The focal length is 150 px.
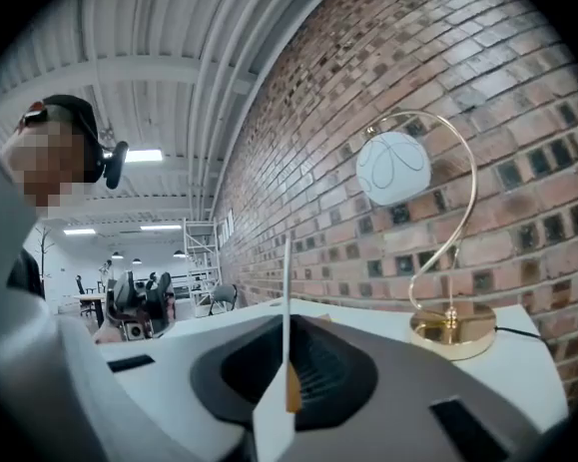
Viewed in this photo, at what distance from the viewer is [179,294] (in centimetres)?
376.1

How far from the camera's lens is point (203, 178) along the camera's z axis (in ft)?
7.630

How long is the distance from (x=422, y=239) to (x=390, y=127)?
295 mm

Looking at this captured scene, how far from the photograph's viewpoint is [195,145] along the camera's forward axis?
1771 mm

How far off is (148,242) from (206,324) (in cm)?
477.7

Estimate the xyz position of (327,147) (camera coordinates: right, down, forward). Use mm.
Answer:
(138, -300, 494)

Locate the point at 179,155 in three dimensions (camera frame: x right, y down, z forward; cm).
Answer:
(-187.2, -132.2, 210.7)

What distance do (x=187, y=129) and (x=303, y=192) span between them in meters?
2.281

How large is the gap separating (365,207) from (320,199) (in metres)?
0.181

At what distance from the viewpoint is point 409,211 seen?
29.6 centimetres

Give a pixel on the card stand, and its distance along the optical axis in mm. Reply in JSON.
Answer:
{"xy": [286, 322], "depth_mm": 93}

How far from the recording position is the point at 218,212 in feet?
8.455

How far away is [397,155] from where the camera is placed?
0.184m

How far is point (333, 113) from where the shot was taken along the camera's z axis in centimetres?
45.5

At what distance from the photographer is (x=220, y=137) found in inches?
79.38

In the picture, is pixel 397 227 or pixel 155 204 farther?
pixel 155 204

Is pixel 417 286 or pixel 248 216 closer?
pixel 417 286

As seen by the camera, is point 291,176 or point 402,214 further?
point 291,176
